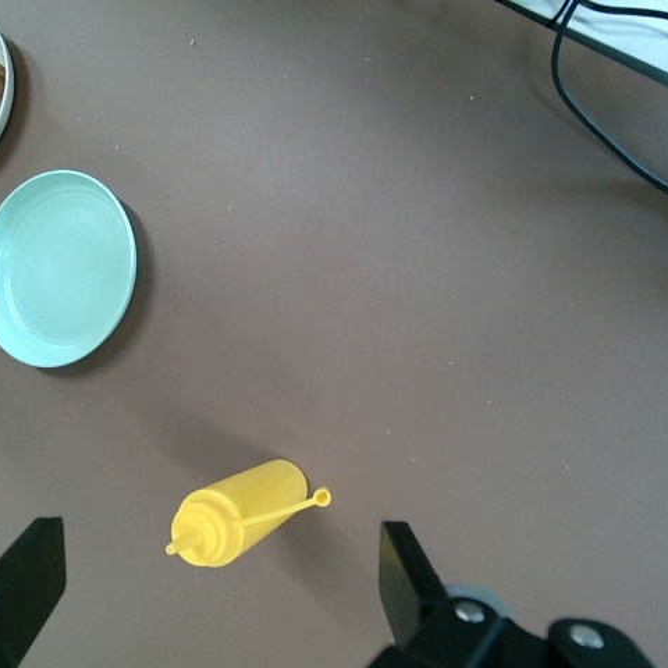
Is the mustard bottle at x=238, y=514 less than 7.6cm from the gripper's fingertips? No
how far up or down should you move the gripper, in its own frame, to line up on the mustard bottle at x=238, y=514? 6.7cm down
